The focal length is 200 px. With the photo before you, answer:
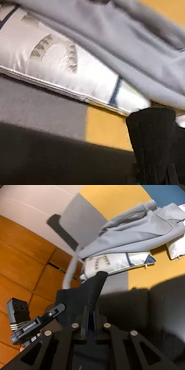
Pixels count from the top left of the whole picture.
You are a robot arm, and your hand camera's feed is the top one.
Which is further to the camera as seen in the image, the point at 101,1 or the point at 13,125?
the point at 101,1

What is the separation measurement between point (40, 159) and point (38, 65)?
0.272m

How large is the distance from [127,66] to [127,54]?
33mm

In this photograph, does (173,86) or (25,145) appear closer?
(25,145)

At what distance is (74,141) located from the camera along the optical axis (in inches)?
9.42

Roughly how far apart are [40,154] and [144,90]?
35.6 centimetres

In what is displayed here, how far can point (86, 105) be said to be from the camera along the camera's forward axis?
20.62 inches

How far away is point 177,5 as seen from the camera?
61.6 centimetres

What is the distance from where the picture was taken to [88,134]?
475 millimetres

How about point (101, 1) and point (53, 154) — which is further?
point (101, 1)

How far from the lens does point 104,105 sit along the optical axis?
19.57 inches

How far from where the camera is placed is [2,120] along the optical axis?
1.380ft

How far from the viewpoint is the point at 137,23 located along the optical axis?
1.840 ft

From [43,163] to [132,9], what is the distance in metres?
0.513

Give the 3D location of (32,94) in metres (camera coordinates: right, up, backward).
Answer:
(-0.152, -0.003, -0.486)

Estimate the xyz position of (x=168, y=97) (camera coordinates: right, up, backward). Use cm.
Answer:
(20.1, -1.3, -50.6)

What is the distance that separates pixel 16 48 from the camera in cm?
42.8

